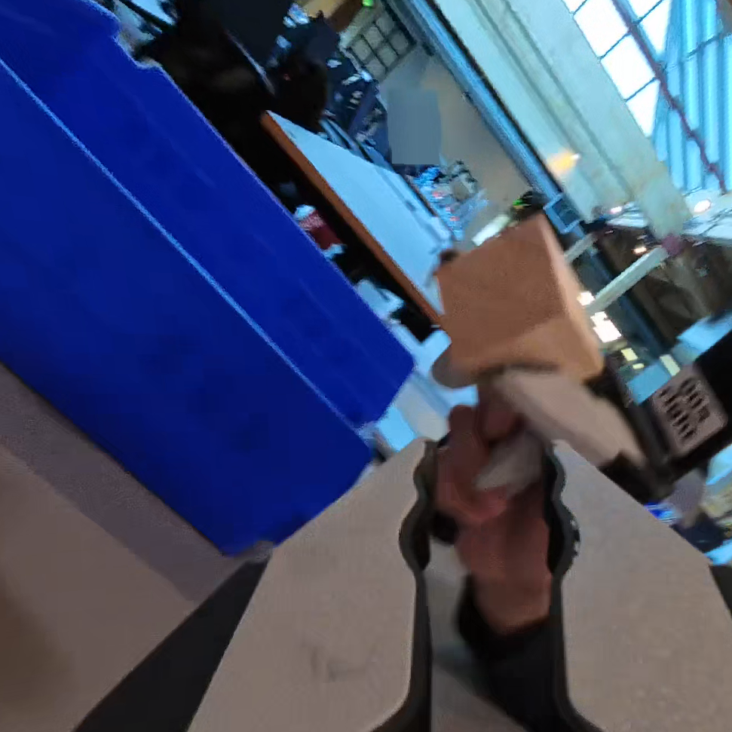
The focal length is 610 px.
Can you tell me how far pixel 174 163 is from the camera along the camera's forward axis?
483 millimetres

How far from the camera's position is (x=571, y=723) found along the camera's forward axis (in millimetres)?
59

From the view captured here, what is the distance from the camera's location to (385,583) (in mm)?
88

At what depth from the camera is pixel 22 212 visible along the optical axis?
0.289m

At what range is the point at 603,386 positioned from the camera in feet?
0.879

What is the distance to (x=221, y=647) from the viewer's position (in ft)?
0.261

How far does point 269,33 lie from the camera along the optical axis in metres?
2.626
